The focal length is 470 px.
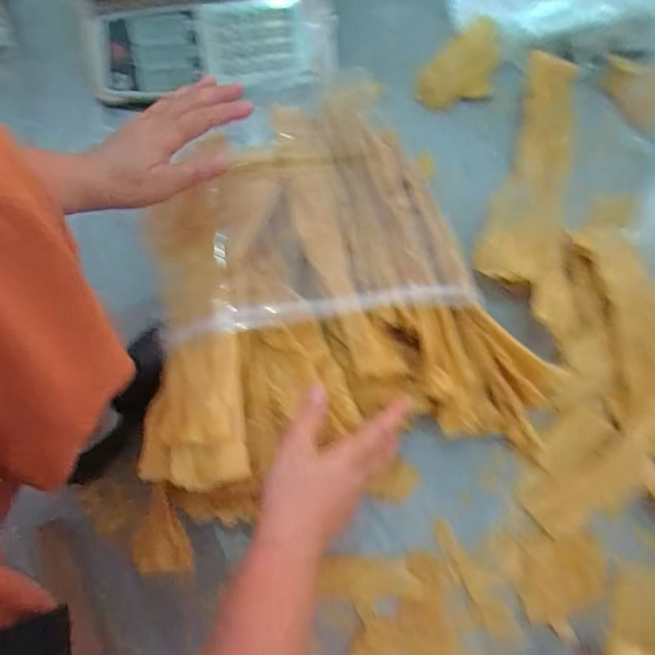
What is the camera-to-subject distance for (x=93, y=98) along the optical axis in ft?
2.243

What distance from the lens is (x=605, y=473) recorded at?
52.5 cm

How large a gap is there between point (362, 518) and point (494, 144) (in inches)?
20.53

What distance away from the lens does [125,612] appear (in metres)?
0.544

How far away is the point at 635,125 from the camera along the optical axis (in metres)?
0.627

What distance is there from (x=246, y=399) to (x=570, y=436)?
369mm

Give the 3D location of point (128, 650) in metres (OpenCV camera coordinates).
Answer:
(-0.225, 0.365, 0.535)

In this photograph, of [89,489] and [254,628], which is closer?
[254,628]

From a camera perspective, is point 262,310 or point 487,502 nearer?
point 262,310

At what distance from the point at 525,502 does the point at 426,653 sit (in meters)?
0.191

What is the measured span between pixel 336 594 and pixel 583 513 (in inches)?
11.25

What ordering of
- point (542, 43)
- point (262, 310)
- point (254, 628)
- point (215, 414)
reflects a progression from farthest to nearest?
1. point (542, 43)
2. point (262, 310)
3. point (215, 414)
4. point (254, 628)

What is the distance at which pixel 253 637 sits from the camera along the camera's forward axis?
0.895 feet

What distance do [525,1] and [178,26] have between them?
497mm

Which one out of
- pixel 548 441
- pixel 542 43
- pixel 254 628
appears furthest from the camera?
pixel 542 43

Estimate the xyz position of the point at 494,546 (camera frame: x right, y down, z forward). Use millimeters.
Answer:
(184, 240, 520)

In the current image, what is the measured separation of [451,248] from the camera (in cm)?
53.4

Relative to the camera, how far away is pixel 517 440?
525 mm

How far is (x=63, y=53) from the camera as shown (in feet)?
2.192

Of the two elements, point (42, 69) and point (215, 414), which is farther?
point (42, 69)

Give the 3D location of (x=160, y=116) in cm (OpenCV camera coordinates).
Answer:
(-14.7, -18.6, 41.8)

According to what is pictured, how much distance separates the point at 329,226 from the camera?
1.654 ft

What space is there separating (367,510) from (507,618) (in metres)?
0.181
